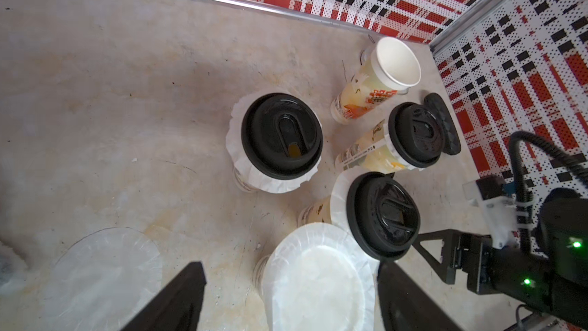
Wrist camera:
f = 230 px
Q1. fingertips to the leak-proof paper @ (x=317, y=280), full move in tool frame pls
[metres] Round it.
A1. right 0.02, down 0.11, forward 0.07

